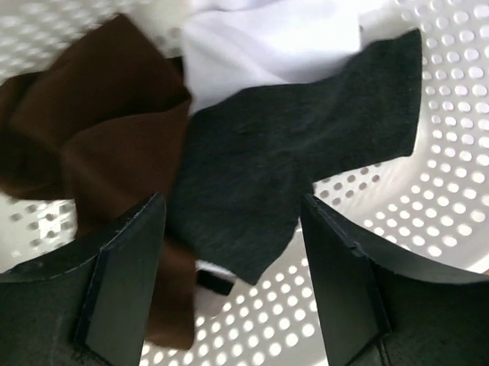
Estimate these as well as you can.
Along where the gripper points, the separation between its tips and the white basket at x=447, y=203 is 4.7 cm.
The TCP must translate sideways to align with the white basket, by 14.3 cm to the right.
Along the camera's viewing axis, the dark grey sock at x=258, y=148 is 21.3 cm out.
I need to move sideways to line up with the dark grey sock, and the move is 1.4 cm to the right.
